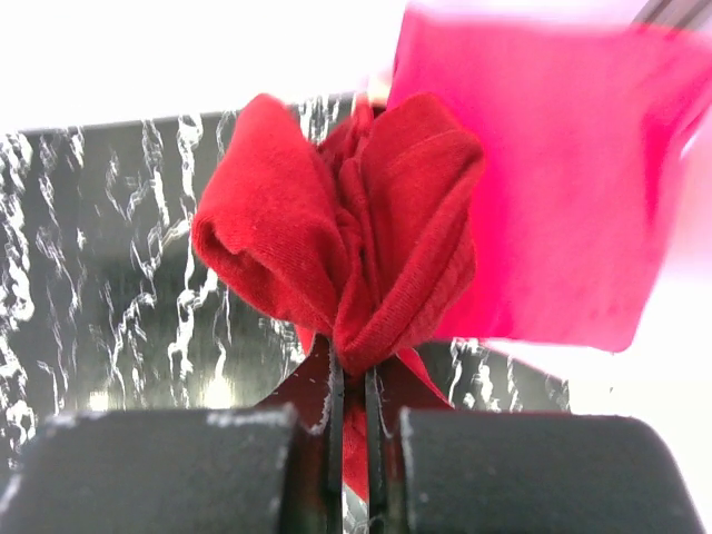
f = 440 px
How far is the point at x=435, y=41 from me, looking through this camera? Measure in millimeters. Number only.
290
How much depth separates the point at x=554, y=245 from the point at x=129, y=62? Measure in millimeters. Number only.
185
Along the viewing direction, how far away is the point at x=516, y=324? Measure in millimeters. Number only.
294
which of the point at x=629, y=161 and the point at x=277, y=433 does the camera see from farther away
point at x=629, y=161
